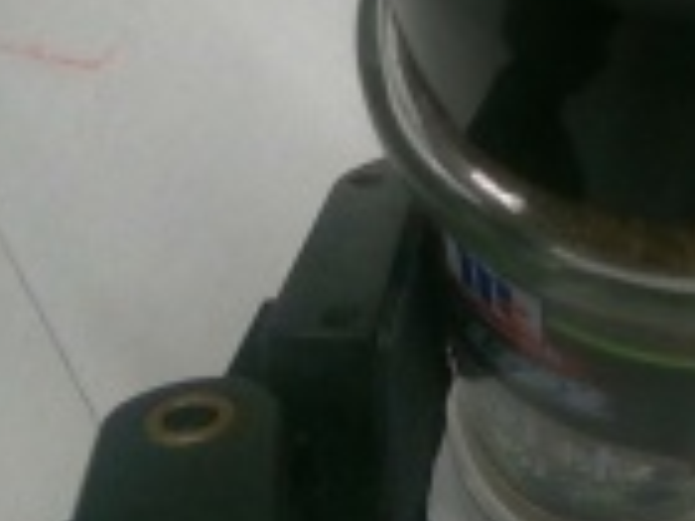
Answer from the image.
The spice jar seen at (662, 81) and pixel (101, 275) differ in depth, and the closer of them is the spice jar seen at (662, 81).
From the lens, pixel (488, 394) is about 8.6 centimeters away.
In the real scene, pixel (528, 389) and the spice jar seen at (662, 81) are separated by 3.5 centimeters, point to point.
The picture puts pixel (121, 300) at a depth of 15.4 centimeters.
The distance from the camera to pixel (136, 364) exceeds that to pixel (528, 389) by 7.2 centimeters.
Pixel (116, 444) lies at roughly 6.8 centimeters from the camera.
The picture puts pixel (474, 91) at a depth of 5.5 centimeters.
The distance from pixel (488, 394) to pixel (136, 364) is 7.4 centimeters.
